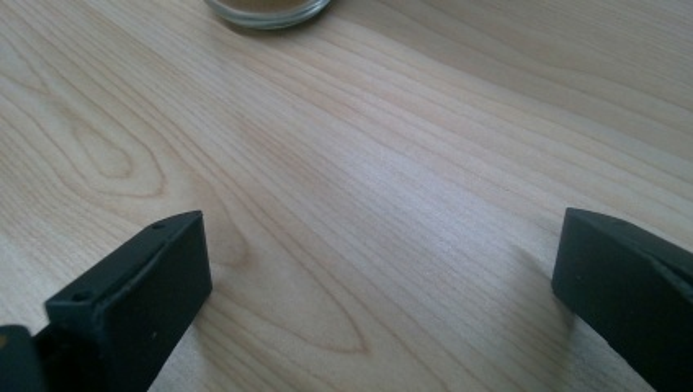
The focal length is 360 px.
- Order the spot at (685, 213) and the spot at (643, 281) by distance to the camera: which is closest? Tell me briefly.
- Pretty sure it's the spot at (643, 281).
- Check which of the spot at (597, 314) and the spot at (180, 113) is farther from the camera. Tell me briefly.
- The spot at (180, 113) is more distant.
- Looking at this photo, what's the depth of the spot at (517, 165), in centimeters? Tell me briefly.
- Approximately 14.3 cm.
